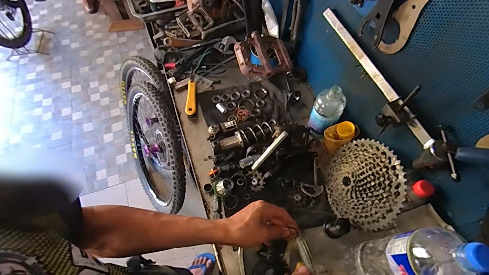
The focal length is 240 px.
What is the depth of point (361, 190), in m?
0.519
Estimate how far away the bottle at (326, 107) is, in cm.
63.3
